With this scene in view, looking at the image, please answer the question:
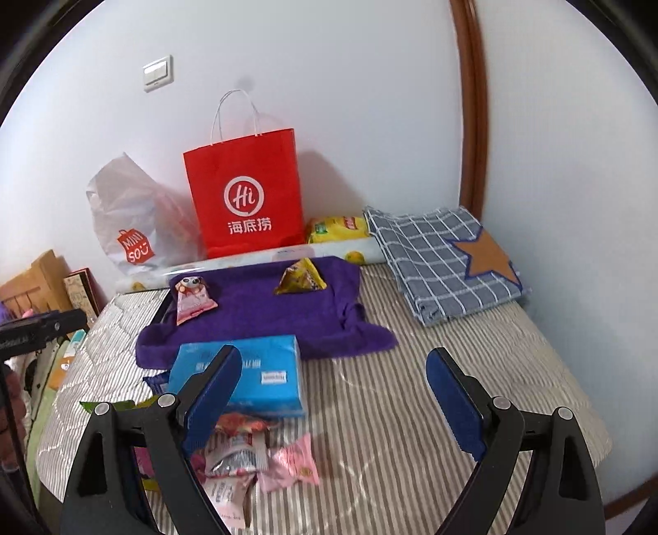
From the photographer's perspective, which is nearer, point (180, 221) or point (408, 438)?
point (408, 438)

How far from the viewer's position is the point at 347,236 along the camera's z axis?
542 mm

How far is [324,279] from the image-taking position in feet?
1.51

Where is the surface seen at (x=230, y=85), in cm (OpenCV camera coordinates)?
(-23.9, -44.8, 41.7)

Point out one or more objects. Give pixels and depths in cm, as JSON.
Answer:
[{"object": "red bag", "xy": [245, 194], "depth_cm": 45.5}, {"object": "yellow bag", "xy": [337, 229], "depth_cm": 55.6}]

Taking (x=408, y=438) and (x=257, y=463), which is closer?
(x=257, y=463)

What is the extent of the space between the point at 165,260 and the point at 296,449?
0.48 meters

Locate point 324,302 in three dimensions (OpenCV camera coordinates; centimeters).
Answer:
(-1.6, 3.5, 40.9)

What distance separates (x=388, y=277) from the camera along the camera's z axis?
47.5 centimetres

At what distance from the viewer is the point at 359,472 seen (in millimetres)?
196

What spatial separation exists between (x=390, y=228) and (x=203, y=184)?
38.2cm

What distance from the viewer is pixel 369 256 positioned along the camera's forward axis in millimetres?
498

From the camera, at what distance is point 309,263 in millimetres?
461

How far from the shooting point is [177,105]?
413mm

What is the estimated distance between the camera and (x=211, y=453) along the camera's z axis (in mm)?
196

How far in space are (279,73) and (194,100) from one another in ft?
0.69

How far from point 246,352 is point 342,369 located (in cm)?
12.1

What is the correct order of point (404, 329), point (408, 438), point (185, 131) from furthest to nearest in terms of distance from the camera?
point (185, 131)
point (404, 329)
point (408, 438)
